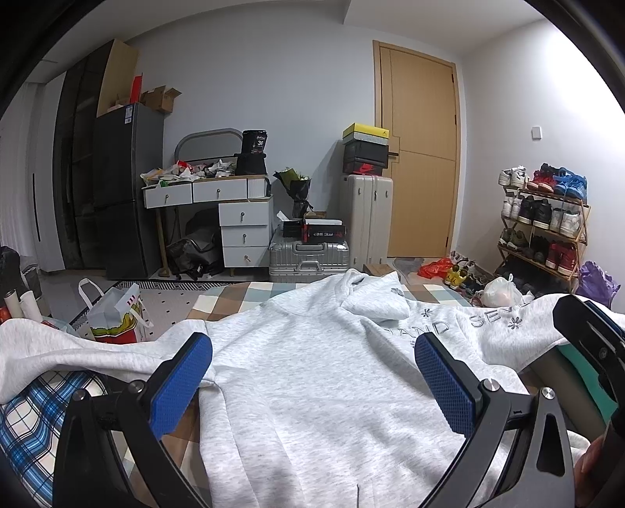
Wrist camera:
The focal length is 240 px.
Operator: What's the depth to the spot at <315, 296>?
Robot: Roughly 35.3 cm.
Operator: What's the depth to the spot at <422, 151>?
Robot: Roughly 185.5 cm.
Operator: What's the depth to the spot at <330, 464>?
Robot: Roughly 13.3 cm.
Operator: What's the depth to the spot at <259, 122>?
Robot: Roughly 165.9 cm.
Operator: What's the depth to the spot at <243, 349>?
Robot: Roughly 24.6 cm.
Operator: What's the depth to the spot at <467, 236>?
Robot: Roughly 201.4 cm.
